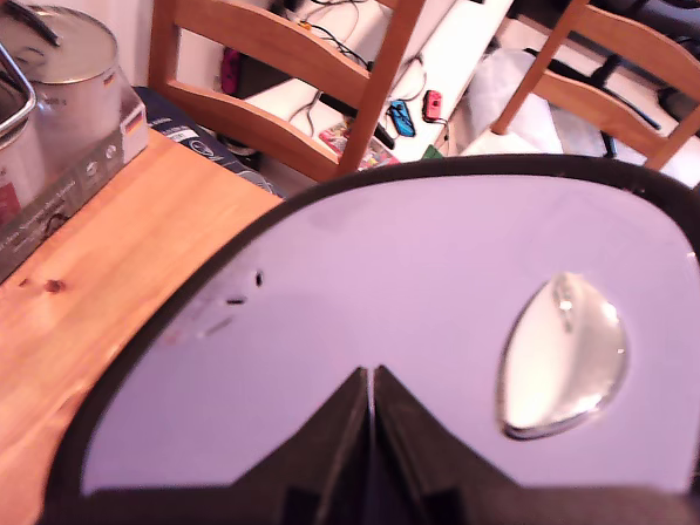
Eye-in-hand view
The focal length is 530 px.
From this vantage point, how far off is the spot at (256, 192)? 55.1 cm
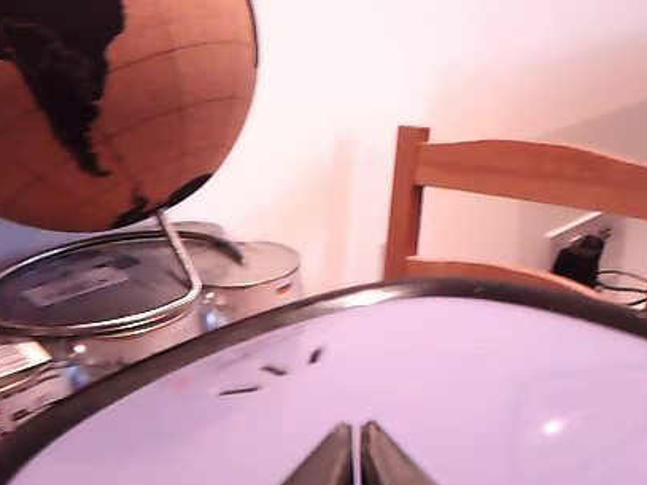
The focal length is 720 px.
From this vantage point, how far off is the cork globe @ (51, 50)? 37.2 cm
